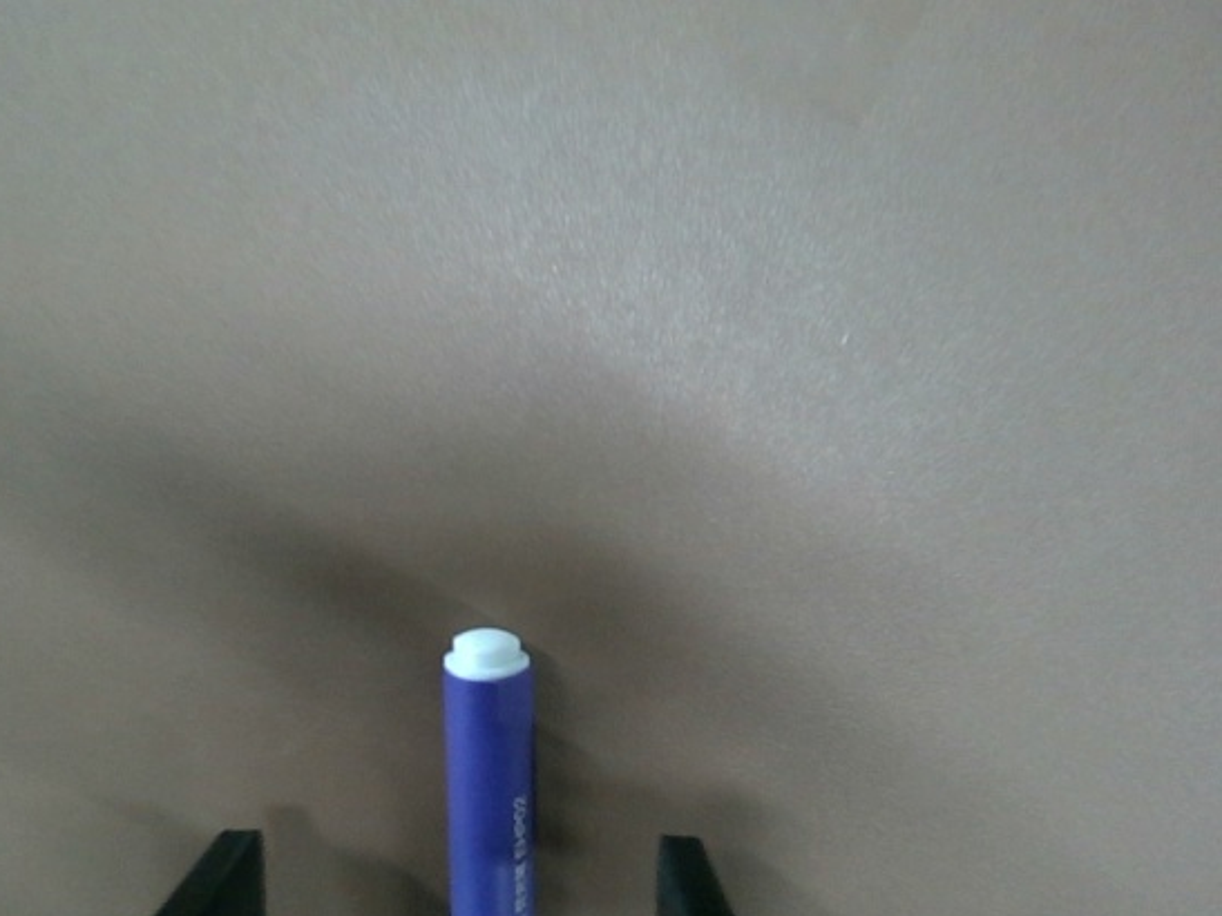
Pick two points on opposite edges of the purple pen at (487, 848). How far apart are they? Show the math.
True size: about 1.5 cm
Opposite edges: (447, 848), (532, 848)
Size in the image = 532 - 447 = 85 px
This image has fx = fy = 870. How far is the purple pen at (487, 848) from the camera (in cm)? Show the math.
Distance = focal length * true size / size in the image = 870 * 1.5 / 85 = 15.4 cm
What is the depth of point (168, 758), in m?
0.163
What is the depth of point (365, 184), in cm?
14.3
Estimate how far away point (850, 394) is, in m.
0.144
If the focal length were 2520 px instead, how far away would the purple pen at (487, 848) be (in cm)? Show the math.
Distance = focal length * true size / size in the image = 2520 * 1.5 / 85 = 44.5 cm
